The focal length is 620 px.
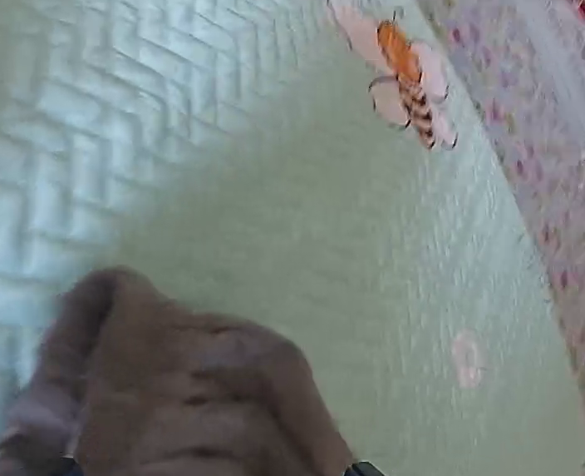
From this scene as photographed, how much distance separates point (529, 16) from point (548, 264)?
5.153 feet

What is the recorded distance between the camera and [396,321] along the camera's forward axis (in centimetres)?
34.8

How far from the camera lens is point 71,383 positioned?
166 mm

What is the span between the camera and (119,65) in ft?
0.745

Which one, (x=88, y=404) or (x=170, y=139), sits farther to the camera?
(x=170, y=139)

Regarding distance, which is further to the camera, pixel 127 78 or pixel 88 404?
pixel 127 78

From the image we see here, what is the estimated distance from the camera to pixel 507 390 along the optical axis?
18.92 inches

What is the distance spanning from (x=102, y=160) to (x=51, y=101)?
0.090ft

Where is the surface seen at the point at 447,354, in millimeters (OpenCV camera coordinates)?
(102, 73, 394)

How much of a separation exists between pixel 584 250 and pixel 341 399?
35.09 inches

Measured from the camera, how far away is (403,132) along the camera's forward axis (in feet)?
1.412

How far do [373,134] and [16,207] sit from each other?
261 mm

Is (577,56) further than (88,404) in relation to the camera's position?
Yes

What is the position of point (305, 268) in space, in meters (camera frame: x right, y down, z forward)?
(0.006, 0.014, 0.289)

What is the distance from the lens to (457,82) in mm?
588

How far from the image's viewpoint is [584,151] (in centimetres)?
215.8

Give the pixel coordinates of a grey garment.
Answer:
[199,461]

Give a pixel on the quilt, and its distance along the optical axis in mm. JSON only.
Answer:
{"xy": [124, 86], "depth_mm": 226}

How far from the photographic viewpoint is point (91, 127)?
20.8 centimetres
